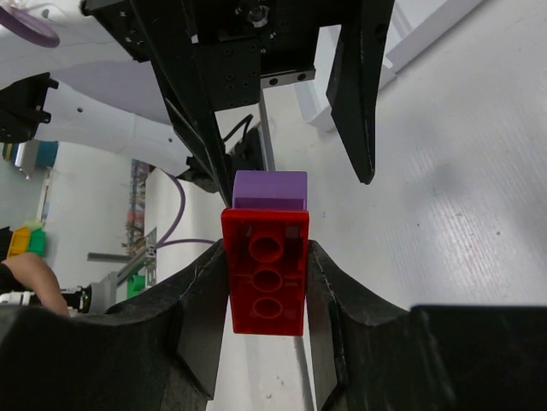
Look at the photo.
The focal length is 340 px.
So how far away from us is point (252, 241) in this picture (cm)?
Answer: 12.8 centimeters.
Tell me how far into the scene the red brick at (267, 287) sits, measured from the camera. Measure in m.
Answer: 0.138 meters.
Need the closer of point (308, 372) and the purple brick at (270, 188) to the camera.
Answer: The purple brick at (270, 188).
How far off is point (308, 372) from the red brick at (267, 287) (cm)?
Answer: 36.8 centimeters.
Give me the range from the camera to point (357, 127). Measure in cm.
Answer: 19.1 centimeters.
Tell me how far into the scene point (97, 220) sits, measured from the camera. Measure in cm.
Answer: 229.3 centimeters.
